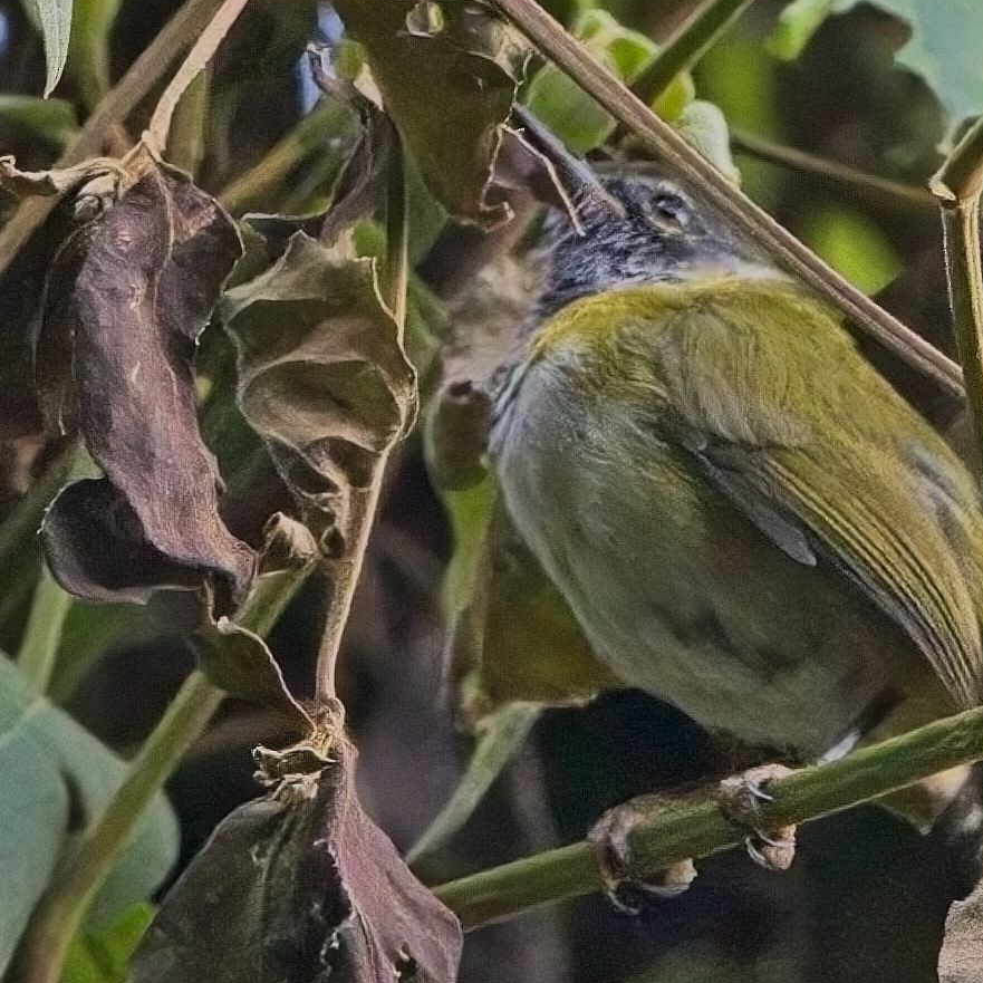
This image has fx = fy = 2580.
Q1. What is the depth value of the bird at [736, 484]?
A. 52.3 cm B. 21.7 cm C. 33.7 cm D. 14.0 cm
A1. C.

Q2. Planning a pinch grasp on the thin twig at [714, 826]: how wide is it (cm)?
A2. 0.6 cm

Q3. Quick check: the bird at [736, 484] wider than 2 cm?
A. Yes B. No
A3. A.

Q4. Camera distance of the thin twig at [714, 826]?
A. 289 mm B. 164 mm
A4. A.

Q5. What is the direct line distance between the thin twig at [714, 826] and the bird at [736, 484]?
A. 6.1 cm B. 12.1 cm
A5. A.

